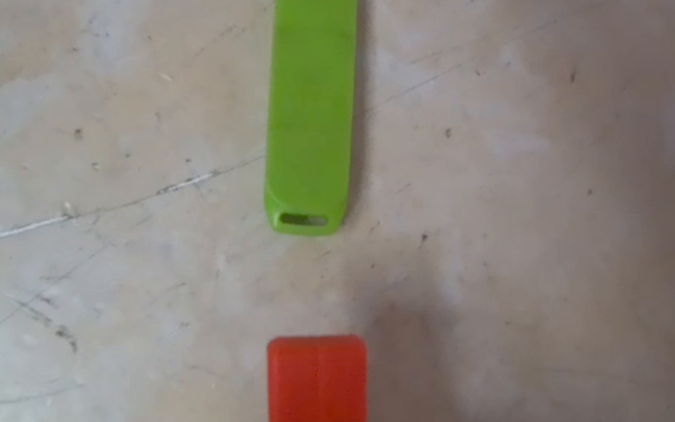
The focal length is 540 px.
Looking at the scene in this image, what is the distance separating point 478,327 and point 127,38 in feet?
0.339

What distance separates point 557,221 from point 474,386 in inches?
1.66

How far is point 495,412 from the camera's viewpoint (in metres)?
0.128

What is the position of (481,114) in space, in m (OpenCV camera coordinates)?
(0.034, -0.021, 0.132)

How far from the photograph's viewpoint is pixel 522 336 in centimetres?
13.0

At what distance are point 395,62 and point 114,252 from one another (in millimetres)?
77

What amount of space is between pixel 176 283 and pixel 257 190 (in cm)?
2.7

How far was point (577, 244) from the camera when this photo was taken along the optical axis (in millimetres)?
133

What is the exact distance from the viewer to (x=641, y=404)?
0.133m

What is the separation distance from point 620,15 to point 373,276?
0.282 ft

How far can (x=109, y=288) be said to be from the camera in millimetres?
119

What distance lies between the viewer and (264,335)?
0.123 metres

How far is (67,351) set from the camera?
117mm

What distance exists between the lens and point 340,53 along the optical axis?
12.0 cm

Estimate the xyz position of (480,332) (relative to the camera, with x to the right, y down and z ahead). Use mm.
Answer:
(34, 27, 129)

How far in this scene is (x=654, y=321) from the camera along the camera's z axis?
134mm

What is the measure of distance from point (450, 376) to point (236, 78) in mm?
82

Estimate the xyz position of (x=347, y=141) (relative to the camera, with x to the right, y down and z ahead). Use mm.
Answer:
(2, -14, 119)
